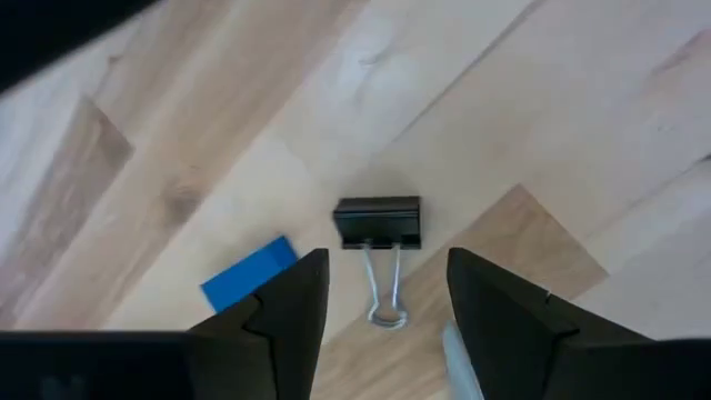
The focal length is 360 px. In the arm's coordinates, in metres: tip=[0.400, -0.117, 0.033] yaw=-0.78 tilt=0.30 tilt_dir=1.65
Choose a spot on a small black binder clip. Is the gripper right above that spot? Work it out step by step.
Small black binder clip: at (378, 226)
Where the gripper would land: (403, 239)
Offset right in the image ≈ -0.010 m
Offset up in the image ≈ 0.006 m
Image right, in the arm's axes = (cos(yaw), sin(yaw)) = (cos(-0.78), sin(-0.78)) = (0.711, -0.703)
Image up, in the arm's axes = (-sin(yaw), cos(yaw)) = (0.703, 0.711)
Move = offset right × image right + offset up × image up = -0.010 × (0.711, -0.703) + 0.006 × (0.703, 0.711) = (-0.003, 0.011) m
Goal = tip + move = (0.400, -0.117) + (-0.003, 0.011) = (0.397, -0.106) m
Distance to move = √((-0.003)² + 0.011²) = 0.011 m
Lined up (within 0.02 m)? 0.011 < 0.02, so yes
